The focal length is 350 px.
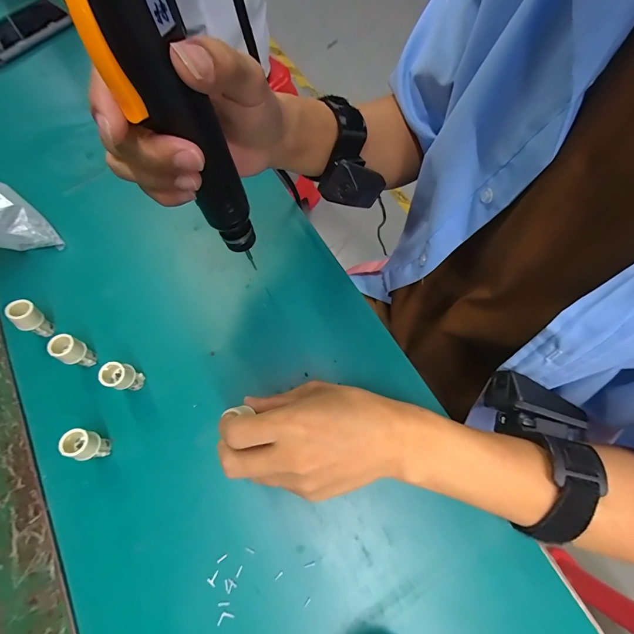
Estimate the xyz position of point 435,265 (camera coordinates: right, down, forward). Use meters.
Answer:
(0.109, -0.048, 0.322)

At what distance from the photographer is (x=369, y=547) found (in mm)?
257

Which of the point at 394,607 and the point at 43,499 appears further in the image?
the point at 43,499

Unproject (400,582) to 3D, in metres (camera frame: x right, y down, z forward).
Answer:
(0.059, 0.190, 0.249)

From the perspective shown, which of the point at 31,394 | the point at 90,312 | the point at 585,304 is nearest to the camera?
the point at 585,304

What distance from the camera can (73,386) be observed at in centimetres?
30.5

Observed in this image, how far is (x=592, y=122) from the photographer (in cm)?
17.8

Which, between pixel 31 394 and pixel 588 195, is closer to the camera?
pixel 588 195

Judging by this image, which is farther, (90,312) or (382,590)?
(90,312)

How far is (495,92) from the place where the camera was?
0.752 ft

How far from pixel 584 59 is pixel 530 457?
22.0cm

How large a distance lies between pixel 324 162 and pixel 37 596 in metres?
0.384

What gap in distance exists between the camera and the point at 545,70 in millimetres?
204

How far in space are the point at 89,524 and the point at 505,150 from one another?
0.405 meters

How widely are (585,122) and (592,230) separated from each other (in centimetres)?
5.8

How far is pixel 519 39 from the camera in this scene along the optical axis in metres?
0.206

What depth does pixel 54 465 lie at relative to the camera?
0.917 ft

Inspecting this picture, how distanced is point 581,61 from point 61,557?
43.5cm

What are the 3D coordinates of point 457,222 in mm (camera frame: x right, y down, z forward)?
(117, -79, 291)

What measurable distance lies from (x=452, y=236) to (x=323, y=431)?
0.201 meters

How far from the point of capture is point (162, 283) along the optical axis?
1.155ft

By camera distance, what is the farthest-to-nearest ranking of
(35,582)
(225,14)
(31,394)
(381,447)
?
(225,14), (31,394), (35,582), (381,447)

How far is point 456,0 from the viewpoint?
25.7 centimetres
